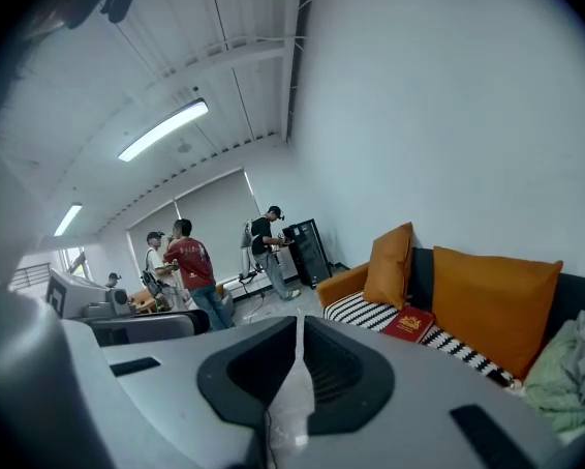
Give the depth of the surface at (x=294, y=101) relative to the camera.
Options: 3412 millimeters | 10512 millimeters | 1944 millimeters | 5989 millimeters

1944 millimeters

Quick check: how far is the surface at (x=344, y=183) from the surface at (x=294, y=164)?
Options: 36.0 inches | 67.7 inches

67.7 inches

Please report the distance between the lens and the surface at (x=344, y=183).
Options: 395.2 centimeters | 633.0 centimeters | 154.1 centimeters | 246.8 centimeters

154.1 centimeters

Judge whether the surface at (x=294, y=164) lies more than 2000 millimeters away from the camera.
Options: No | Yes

Yes

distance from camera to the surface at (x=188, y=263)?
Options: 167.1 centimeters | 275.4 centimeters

167.1 centimeters

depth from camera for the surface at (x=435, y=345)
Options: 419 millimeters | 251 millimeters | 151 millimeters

419 millimeters

